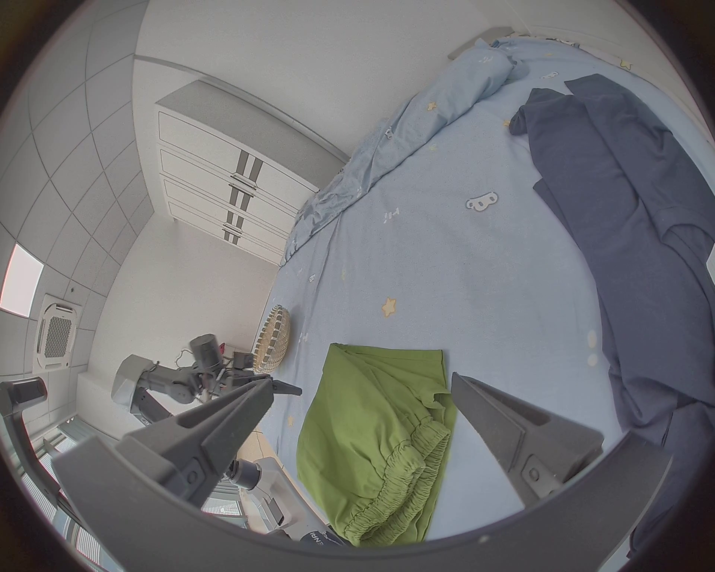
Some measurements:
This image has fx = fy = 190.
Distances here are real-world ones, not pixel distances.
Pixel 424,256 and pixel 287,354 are 56 centimetres apart.
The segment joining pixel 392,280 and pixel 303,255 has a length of 74 centimetres.
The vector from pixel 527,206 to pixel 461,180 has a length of 15 centimetres.
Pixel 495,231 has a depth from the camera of 22 centimetres.
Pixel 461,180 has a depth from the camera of 31 centimetres.
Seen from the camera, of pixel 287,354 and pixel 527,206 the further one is pixel 287,354.
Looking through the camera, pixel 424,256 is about 32 centimetres away.
